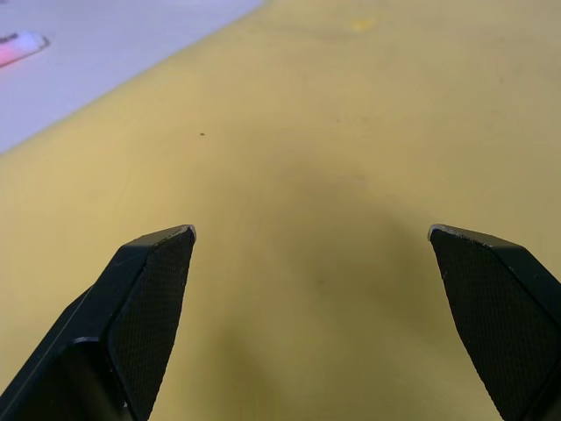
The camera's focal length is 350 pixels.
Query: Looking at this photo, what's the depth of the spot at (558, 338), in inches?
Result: 2.2 in
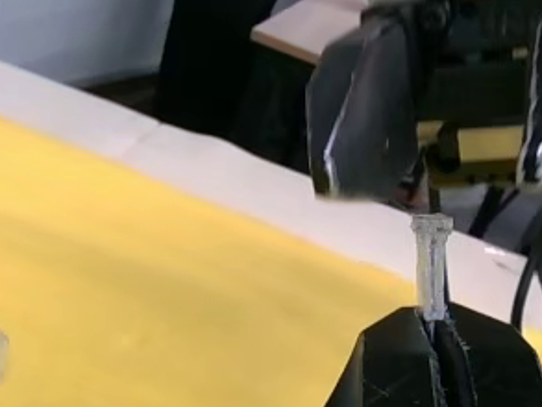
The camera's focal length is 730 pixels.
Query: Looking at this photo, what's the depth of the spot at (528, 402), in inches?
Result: 2.6 in
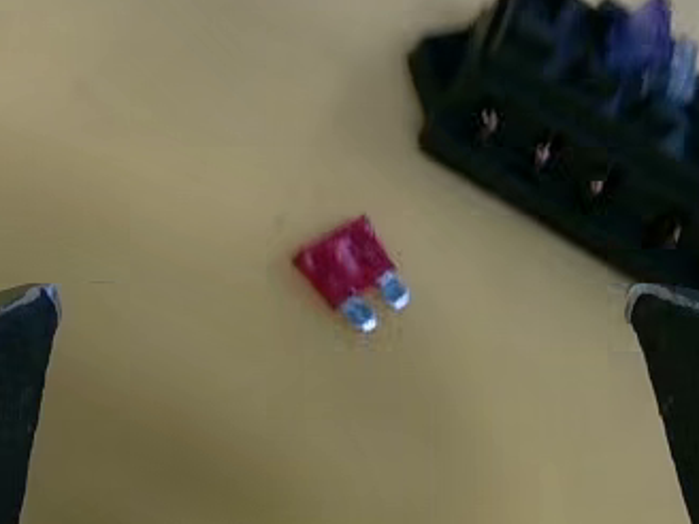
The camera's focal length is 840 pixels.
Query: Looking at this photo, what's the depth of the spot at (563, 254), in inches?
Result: 7.5 in
